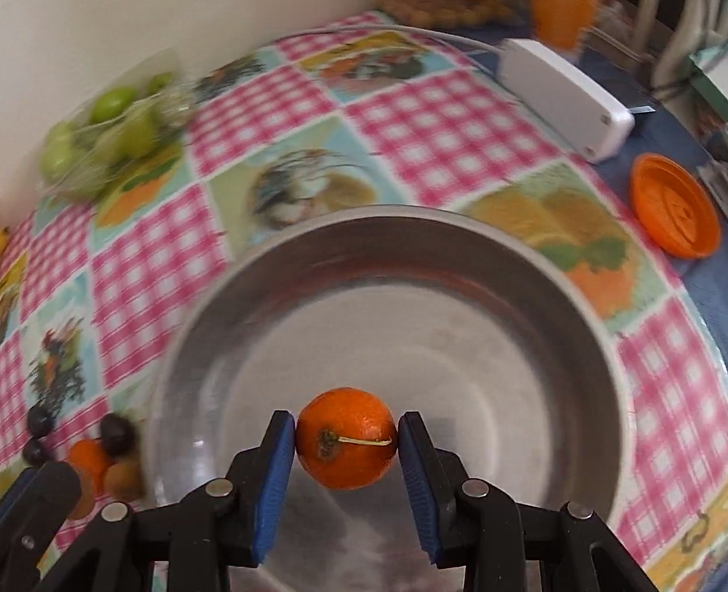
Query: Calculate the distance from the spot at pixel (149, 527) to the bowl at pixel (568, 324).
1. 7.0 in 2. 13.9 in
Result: 1. 7.0 in
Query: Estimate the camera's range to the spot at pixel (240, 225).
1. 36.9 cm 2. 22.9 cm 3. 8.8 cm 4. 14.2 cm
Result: 2. 22.9 cm
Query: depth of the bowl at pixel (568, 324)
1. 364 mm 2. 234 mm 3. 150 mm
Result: 3. 150 mm
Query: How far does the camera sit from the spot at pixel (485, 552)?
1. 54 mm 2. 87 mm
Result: 1. 54 mm
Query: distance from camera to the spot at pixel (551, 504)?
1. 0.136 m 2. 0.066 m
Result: 1. 0.136 m
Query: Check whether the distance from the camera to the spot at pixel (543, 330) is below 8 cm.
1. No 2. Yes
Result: 1. No
